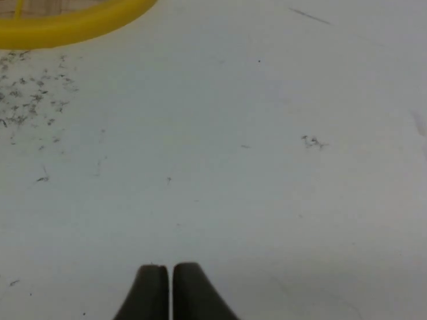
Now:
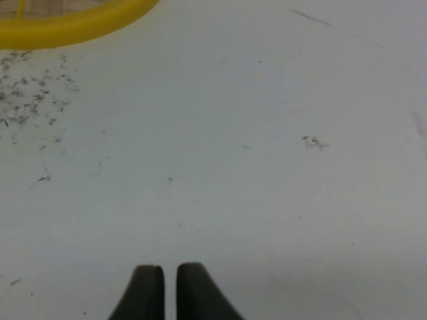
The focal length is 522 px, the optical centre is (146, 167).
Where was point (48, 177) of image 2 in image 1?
[46, 177]
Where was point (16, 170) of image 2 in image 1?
[14, 171]
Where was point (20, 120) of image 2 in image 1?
[18, 121]
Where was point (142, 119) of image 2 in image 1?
[140, 118]
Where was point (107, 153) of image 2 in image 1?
[106, 153]
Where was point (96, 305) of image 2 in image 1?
[95, 306]
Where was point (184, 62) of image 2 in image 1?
[183, 62]
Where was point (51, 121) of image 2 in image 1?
[50, 122]
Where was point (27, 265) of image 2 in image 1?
[26, 266]
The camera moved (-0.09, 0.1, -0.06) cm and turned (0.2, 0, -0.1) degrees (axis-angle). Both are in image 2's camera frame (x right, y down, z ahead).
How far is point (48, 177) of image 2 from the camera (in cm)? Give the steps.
Match in image 1: (46, 177)
Lens distortion: small
Corrected for the turn = (46, 177) rotated by (-0.2, 0, 0.1) degrees = (46, 179)
Shift in x = 46 - 48 = -2 px, too small to triangulate
Depth ~ 30.6 cm
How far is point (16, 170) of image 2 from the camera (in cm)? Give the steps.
Match in image 1: (14, 171)
Lens distortion: small
Corrected for the turn = (14, 171) rotated by (-0.2, 0, 0.1) degrees = (14, 173)
Shift in y = 173 - 170 = 3 px, too small to triangulate
Depth ~ 31.1 cm
